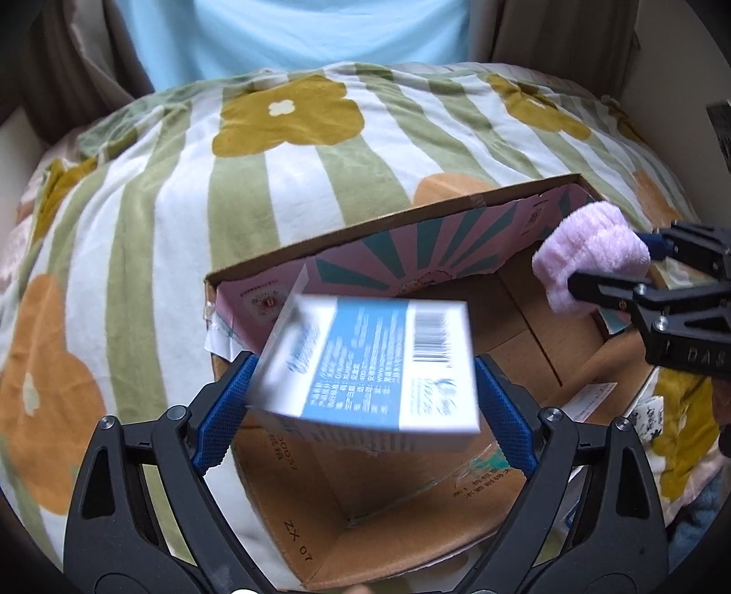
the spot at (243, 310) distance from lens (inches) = 6.4
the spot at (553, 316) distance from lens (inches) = 8.9
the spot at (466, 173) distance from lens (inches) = 12.7
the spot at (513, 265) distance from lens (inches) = 9.9
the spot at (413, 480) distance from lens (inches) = 6.3
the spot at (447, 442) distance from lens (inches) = 3.2
